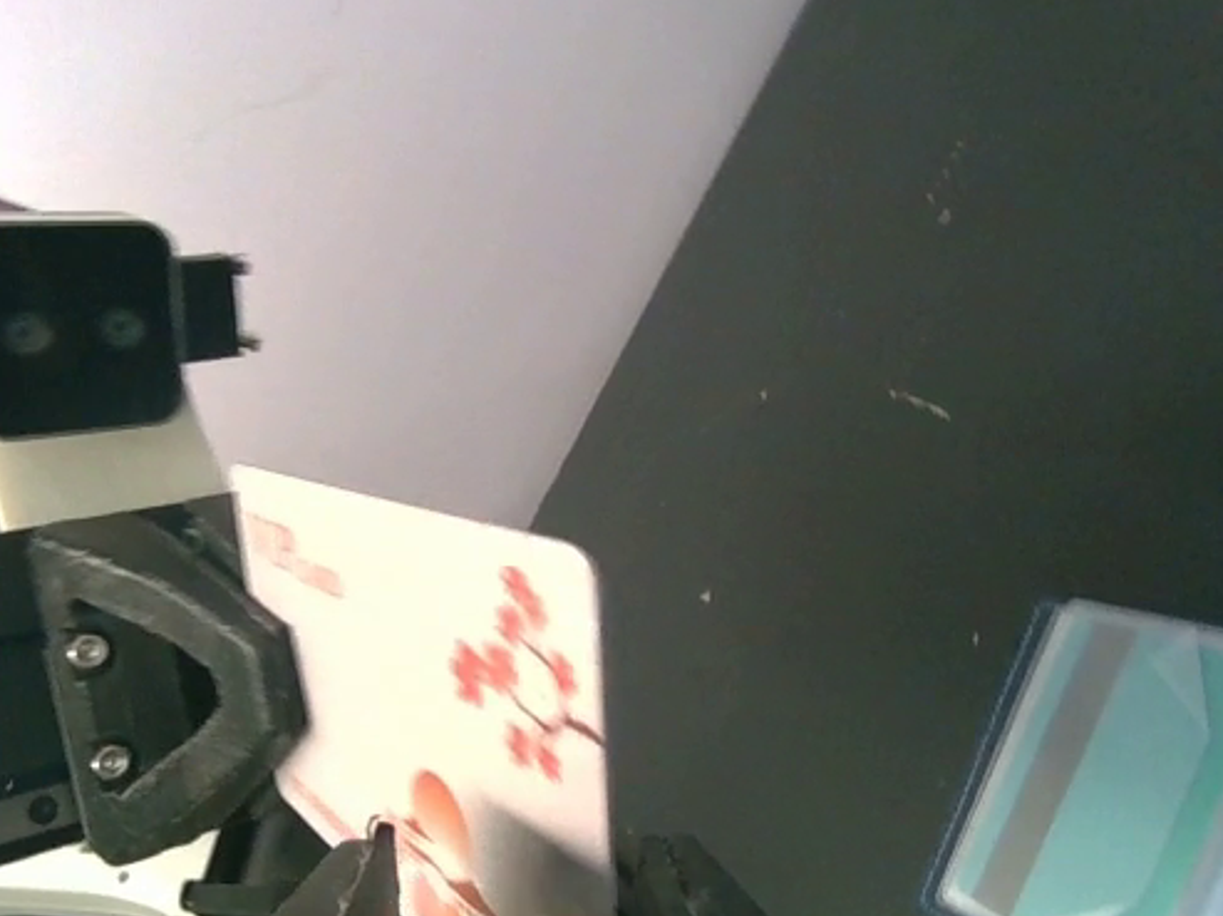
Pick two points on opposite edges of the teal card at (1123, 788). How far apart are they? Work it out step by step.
Actual span: about 6.1 cm
Edge pixels: (1001, 740), (1220, 827)
Span in the image = sqrt((1220 - 1001)^2 + (827 - 740)^2) = 236 px
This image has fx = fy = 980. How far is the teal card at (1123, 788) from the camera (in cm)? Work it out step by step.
Depth = focal length * actual span / span in the image = 980 * 6.1 / 236 = 25.3 cm
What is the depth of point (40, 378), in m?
0.19
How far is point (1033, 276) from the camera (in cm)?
36.2
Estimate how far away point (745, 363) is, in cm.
52.6
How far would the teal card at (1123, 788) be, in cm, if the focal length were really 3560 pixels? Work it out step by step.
Depth = focal length * actual span / span in the image = 3560 * 6.1 / 236 = 92.0 cm
